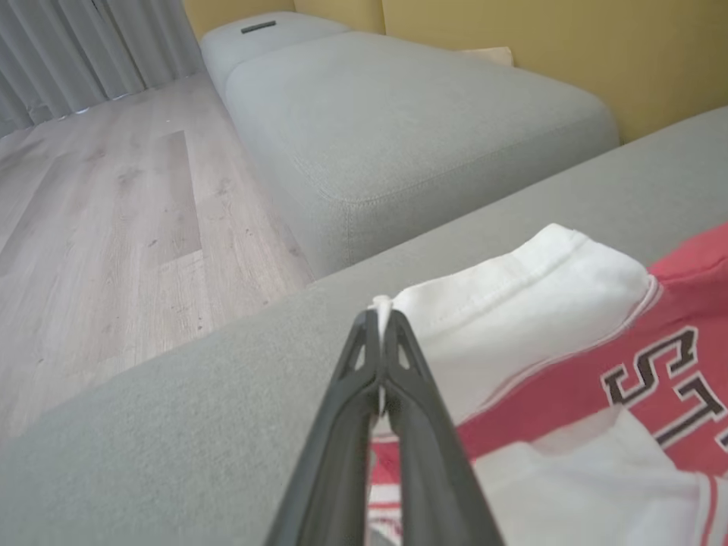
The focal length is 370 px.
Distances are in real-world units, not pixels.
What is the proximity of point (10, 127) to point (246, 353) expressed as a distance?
12.079ft

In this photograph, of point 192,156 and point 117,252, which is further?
point 192,156

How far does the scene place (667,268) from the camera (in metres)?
0.208

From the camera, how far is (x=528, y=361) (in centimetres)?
14.7

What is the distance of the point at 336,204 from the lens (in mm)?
546

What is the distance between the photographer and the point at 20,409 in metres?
0.785

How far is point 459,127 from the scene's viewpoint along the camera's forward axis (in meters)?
0.589

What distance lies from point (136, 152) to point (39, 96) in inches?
65.03

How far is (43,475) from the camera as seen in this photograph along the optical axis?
0.264 meters

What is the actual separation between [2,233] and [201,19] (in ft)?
5.295

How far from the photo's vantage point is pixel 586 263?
155 mm

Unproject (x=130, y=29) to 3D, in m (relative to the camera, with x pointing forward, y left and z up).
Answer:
(2.745, 1.692, 1.768)

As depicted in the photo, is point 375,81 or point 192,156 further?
point 192,156

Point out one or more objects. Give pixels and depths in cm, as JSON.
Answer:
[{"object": "grey ottoman", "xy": [410, 129], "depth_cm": 59.9}]

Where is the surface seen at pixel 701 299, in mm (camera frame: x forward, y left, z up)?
(204, -199, -15)

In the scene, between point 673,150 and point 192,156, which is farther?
point 192,156

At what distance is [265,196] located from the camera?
1.298 meters

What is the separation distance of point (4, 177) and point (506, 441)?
9.194 feet
